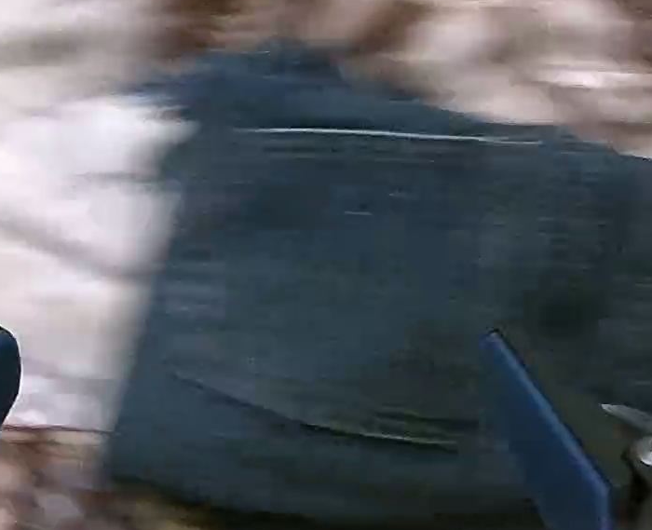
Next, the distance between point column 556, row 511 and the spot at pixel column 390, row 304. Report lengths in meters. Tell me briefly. The distance is about 0.136 m.
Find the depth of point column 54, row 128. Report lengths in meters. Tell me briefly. Point column 54, row 128 sits about 0.242 m away.
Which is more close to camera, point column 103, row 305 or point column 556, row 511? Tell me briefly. It looks like point column 556, row 511 is nearer.
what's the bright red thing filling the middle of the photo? the big thing in the middle isn't red, it's a dark bluish grey.
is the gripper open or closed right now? it looks open
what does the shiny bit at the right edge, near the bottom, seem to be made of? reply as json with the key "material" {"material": "metal"}
